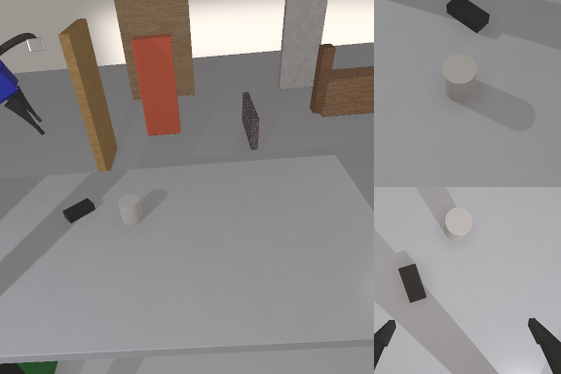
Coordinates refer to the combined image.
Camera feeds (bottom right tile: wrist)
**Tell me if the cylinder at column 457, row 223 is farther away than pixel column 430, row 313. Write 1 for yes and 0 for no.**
0

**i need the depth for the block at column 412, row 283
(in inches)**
16.6 in

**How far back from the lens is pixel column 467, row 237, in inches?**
18.2 in

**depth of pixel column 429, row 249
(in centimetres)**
44.7 cm

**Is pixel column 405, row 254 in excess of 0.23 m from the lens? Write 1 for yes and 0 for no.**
1

